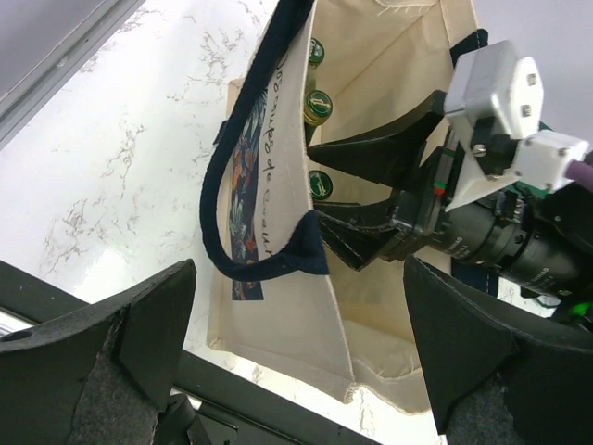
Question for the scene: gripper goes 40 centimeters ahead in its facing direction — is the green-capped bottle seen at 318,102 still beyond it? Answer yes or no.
no

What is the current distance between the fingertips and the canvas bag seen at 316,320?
74 millimeters

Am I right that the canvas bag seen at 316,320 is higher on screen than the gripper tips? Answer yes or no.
no

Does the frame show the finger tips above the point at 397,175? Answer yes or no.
no

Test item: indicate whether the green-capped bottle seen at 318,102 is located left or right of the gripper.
right

